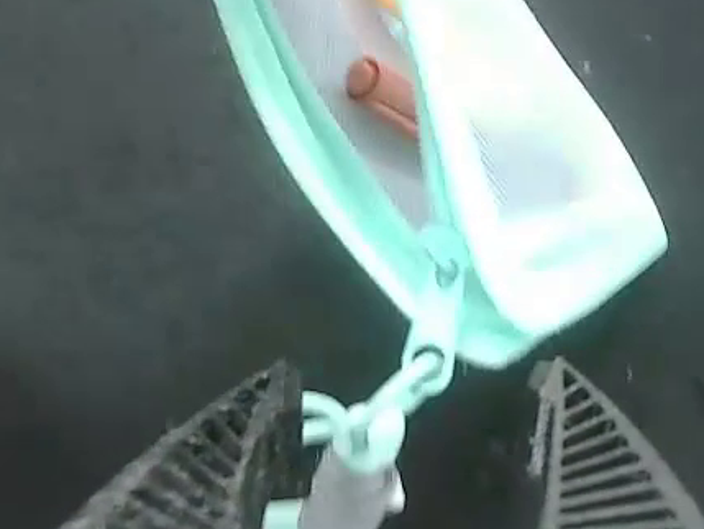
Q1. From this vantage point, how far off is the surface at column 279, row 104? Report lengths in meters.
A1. 0.154 meters

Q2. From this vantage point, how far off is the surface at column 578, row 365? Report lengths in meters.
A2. 0.259 meters

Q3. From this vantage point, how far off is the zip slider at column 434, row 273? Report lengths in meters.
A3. 0.146 meters

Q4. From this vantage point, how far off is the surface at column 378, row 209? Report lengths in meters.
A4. 0.149 meters

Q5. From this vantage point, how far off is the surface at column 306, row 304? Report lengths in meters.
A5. 0.254 meters

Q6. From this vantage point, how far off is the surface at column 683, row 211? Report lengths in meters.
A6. 0.294 meters

